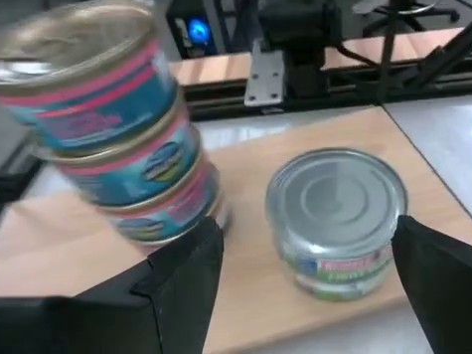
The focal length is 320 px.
What's the distance from the claw tips to the gripped tuna can near (72, 69)? No need to be exact.
11cm
Does the end effector need a leftward or rightward shift to align with the matching tin near (122, 174)?
left
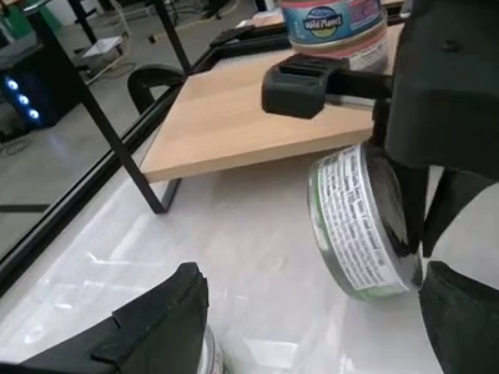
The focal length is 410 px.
What's the distance from the claw tips to the round metal salmon tin near (353, 187)? No need to be exact.
8cm
